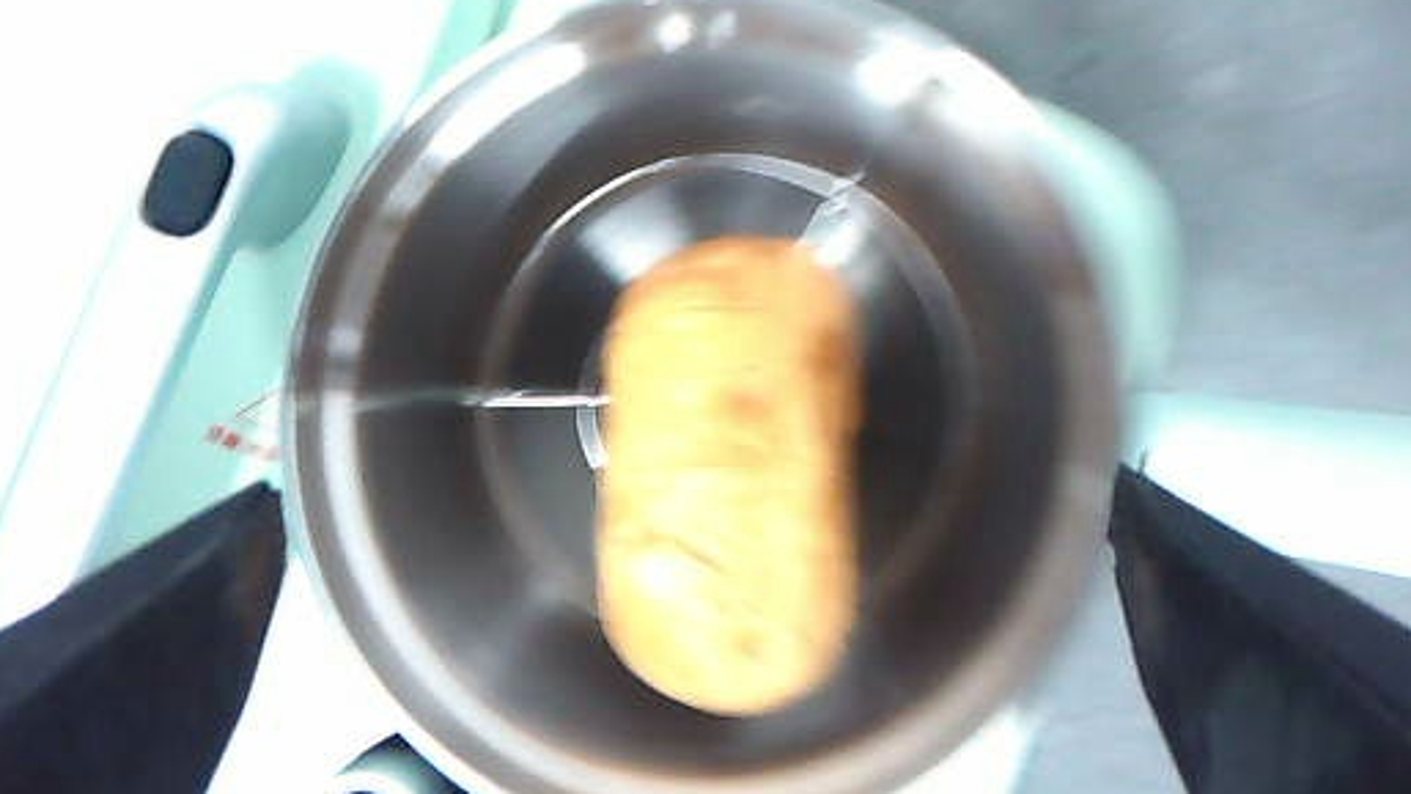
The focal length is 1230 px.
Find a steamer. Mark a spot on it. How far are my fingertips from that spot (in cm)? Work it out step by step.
Where the fingertips would meet: at (707, 518), depth ~ 12.3 cm
Steamer: at (704, 394), depth ~ 21.9 cm
Forward = object depth - fingertip depth = 21.9 - 12.3 = 9.6 cm
Right of the fingertips ~ 0.0 cm
Down from the fingertips ~ 0.1 cm
Distance = sqrt(forward**2 + right**2 + down**2) = sqrt(9.6**2 + 0.0**2 + 0.1**2) = 9.6 cm
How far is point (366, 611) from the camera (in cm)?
22.1
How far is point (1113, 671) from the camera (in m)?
0.342
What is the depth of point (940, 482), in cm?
24.4
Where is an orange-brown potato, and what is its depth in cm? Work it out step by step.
Location: (728, 468)
Edges: (725, 710), (731, 237)
Size in pixels = sqrt((731 - 725)**2 + (710 - 237)**2) = 473 px
Actual size ~ 8.5 cm
Distance = focal length * actual size / size in pixels = 1230 * 8.5 / 473 = 22.1 cm
